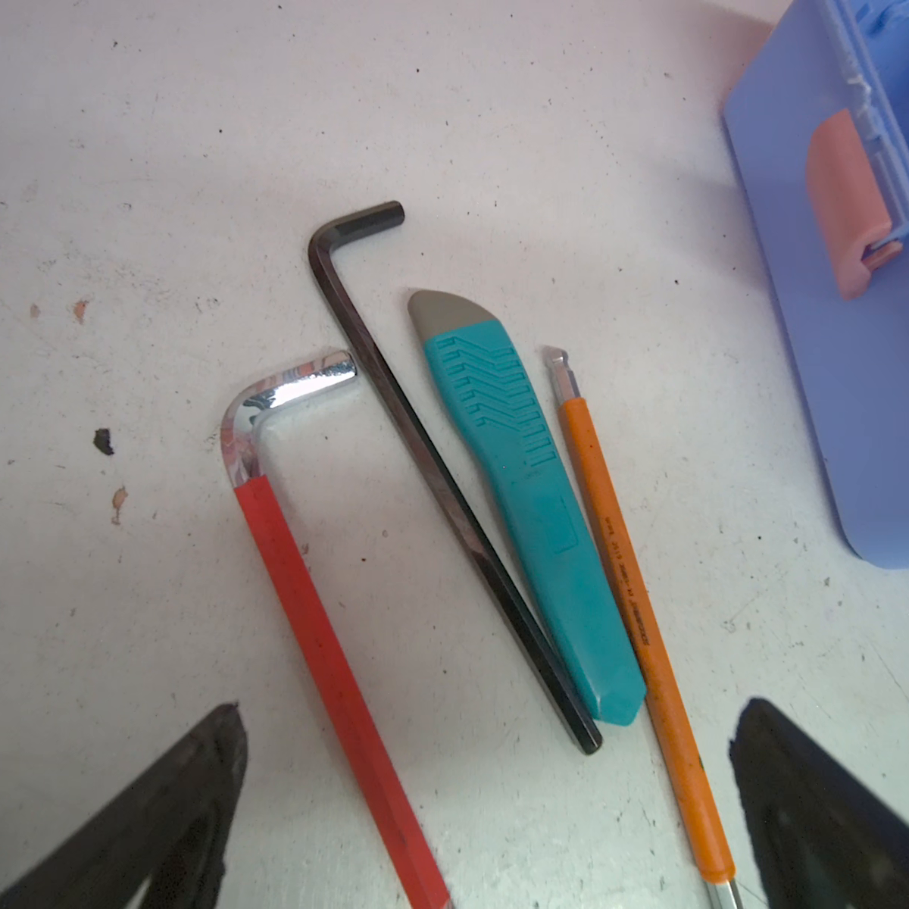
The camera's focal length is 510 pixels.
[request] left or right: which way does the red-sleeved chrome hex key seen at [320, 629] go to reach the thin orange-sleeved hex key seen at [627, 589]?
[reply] right
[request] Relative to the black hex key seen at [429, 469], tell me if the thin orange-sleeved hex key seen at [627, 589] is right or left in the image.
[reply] right
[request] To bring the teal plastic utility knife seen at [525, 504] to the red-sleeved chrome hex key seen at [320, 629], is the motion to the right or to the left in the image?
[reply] left
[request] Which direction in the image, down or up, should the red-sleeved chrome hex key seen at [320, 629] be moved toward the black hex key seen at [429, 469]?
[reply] up
